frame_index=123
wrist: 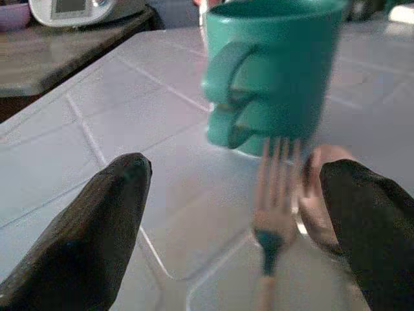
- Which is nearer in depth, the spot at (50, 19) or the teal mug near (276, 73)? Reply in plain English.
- The teal mug near (276, 73), it seems.
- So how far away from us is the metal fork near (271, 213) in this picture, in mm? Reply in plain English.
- It's about 140 millimeters away.
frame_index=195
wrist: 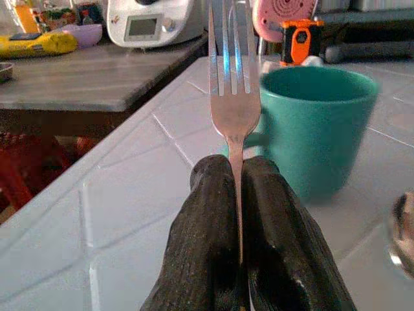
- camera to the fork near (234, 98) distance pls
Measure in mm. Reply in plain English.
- Maybe 120 millimeters.
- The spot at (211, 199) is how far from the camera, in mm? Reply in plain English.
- Roughly 68 millimeters.
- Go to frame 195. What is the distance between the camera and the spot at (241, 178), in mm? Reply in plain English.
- About 87 millimeters.
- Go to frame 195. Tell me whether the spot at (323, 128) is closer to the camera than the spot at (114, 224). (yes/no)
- Yes.
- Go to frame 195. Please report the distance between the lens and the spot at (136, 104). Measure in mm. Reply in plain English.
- Maybe 488 millimeters.
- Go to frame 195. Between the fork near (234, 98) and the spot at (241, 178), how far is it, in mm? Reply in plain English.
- 46 millimeters or so.
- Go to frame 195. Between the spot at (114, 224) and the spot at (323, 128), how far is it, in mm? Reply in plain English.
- roughly 171 millimeters
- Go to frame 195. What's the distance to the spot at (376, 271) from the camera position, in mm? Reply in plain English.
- Looks like 157 millimeters.
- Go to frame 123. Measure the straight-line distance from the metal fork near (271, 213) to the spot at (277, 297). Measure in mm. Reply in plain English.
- Approximately 43 millimeters.
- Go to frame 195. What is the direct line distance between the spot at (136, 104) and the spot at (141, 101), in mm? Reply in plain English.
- Estimated: 18 millimeters.
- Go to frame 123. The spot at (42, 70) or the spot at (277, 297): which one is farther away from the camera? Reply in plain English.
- The spot at (42, 70) sits farther back.
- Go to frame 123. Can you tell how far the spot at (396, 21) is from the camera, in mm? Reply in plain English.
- Its depth is about 454 millimeters.
